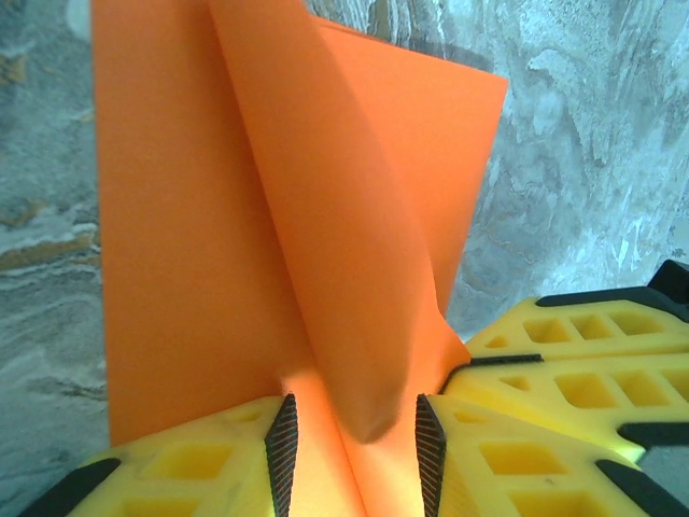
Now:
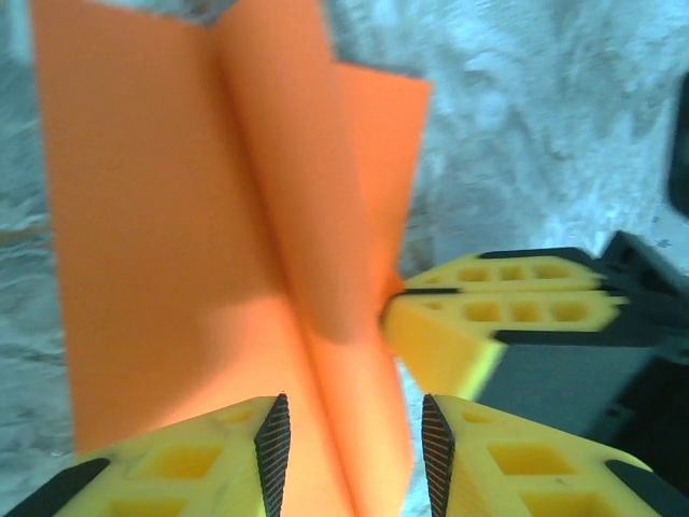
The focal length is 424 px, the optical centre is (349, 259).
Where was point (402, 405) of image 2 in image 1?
hidden
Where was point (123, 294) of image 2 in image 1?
[174, 316]
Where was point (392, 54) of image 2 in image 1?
[463, 47]
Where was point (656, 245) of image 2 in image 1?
[671, 254]
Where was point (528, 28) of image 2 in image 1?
[588, 25]
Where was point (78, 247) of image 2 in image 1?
[128, 262]
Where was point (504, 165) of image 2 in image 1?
[552, 171]
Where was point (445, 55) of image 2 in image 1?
[512, 50]
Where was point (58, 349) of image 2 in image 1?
[100, 381]
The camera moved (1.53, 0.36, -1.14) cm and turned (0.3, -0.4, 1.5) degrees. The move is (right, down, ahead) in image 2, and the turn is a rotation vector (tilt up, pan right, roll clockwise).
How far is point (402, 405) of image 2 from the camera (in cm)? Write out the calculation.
Match in image 1: hidden, so can't triangulate
Depth ≈ 14.6 cm
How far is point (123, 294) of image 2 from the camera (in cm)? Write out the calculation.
Match in image 1: (174, 316)
Lens distortion: small
With the camera's turn undone = (174, 316) rotated by (-0.3, 0.4, -1.5) degrees = (179, 323)
Disparity in x = 179 − 123 = 56 px
Pixels from centre = 179 − 349 = -170 px
Depth = (focal length × move right − pixels from centre × move ahead) / disparity = (424 × 1.53 − (-170) × (-1.14)) / 56 = (648.72 − 193.8) / 56 = 454.92 / 56 = 8.1 cm
